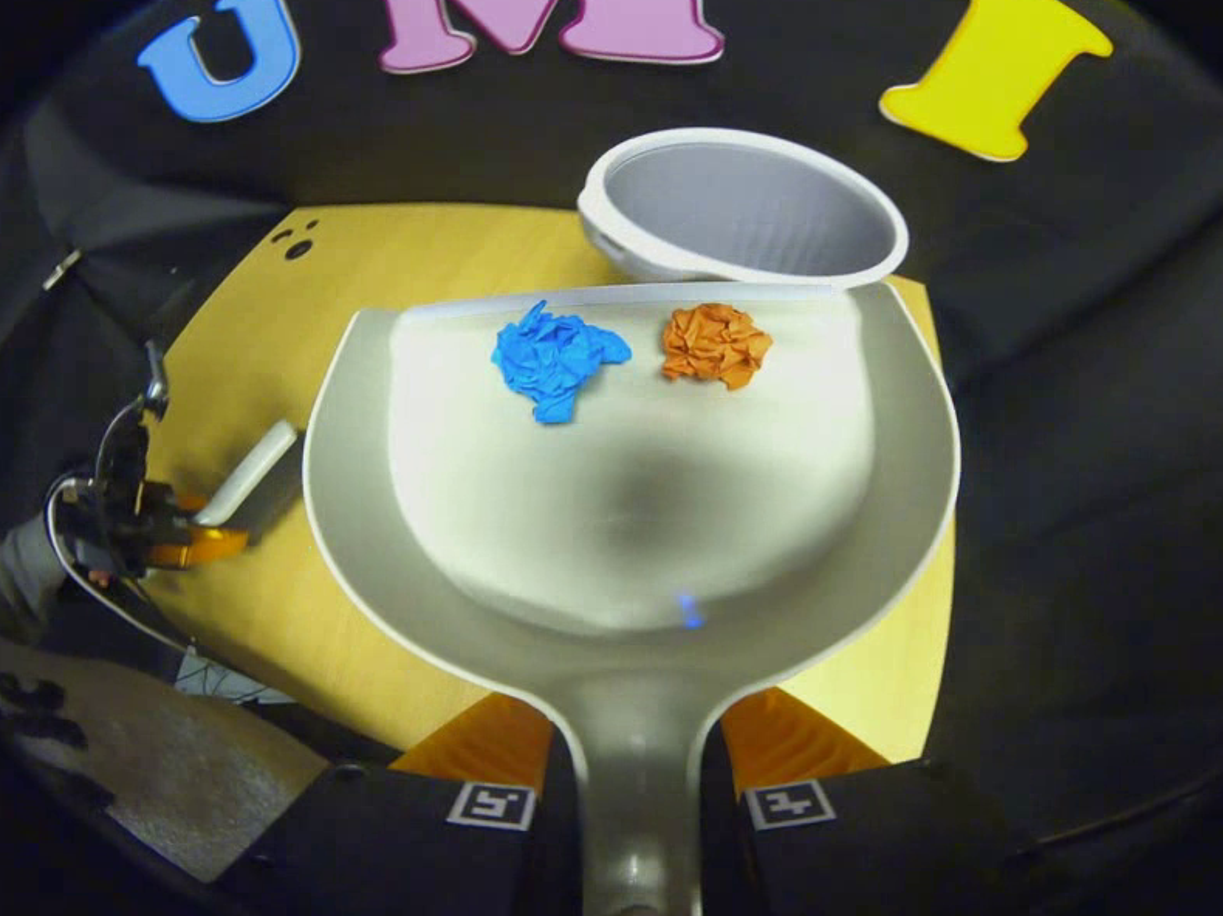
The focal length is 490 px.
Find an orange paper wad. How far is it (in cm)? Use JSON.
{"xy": [715, 345], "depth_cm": 17.0}
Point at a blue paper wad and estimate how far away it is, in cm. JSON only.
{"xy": [554, 359], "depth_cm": 17.2}
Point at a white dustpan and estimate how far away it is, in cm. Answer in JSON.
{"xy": [633, 543], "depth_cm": 16.2}
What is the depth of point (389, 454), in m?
0.17
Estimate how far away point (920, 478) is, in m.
0.14
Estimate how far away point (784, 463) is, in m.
0.17
